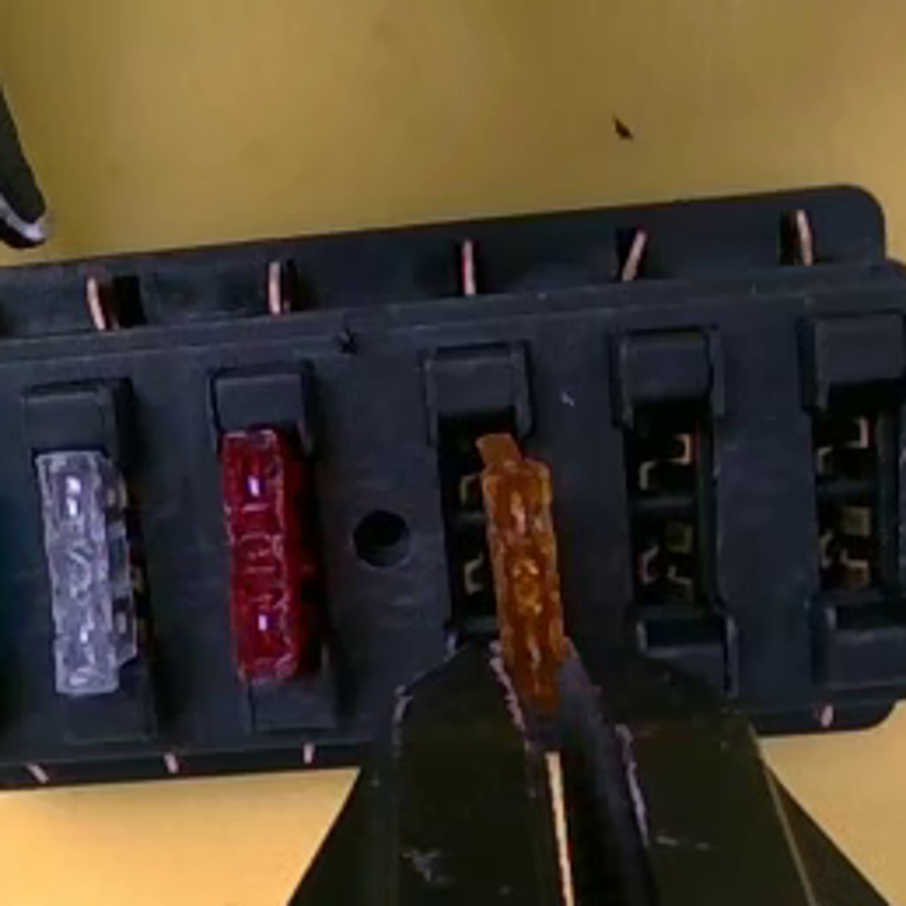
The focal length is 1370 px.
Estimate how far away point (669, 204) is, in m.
0.12
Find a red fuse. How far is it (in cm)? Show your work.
Pixel: (260, 466)
Edges: (262, 432), (280, 679)
Apparent size = sqrt((280 - 262)**2 + (679 - 432)**2) = 248 px
True size ~ 1.9 cm
Distance from the camera = focal length * true size / apparent size = 1370 * 1.9 / 248 = 10.5 cm
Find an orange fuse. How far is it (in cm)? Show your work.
Pixel: (519, 484)
Edges: (511, 440), (540, 707)
Apparent size = sqrt((540 - 511)**2 + (707 - 440)**2) = 269 px
True size ~ 2.1 cm
Distance from the camera = focal length * true size / apparent size = 1370 * 2.1 / 269 = 10.7 cm
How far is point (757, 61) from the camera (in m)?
0.13
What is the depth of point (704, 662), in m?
0.11
